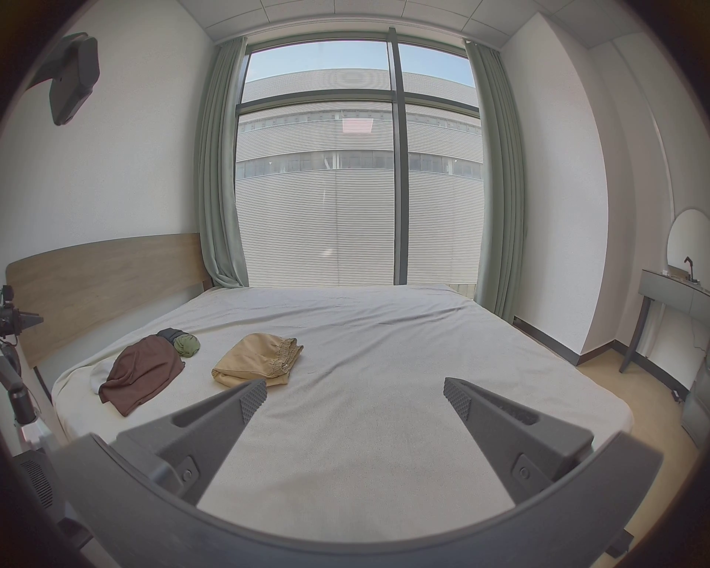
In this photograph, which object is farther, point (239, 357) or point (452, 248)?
point (452, 248)

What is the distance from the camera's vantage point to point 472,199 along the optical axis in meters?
1.368

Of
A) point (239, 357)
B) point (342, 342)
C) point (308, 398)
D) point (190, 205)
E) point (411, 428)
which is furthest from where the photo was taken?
point (190, 205)

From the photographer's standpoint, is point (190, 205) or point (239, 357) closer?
point (239, 357)

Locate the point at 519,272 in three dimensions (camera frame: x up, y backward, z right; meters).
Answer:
(0.104, -1.352, 1.442)

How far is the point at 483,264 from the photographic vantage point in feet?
4.610

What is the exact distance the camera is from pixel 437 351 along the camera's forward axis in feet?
2.024

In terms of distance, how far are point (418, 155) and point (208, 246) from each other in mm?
1800

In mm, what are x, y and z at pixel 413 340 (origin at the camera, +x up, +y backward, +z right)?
(-214, -698, 223)

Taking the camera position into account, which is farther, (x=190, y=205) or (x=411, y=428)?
(x=190, y=205)

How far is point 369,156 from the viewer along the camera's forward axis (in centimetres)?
138.3

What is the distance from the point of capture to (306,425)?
35.9 centimetres

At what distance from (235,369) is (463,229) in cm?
172.3

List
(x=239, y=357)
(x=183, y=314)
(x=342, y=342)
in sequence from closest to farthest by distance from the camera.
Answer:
(x=239, y=357) → (x=342, y=342) → (x=183, y=314)

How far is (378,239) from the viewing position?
5.094 feet

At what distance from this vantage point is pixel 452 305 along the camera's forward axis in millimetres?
1037

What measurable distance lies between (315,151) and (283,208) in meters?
0.532

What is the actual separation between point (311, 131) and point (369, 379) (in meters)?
1.766

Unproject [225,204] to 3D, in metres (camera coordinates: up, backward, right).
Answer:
(0.620, -1.245, -0.996)

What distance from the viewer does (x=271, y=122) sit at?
49.24 inches

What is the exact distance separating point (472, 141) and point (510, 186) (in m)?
0.503

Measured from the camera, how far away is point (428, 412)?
376 millimetres

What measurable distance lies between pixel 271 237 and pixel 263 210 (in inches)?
9.02
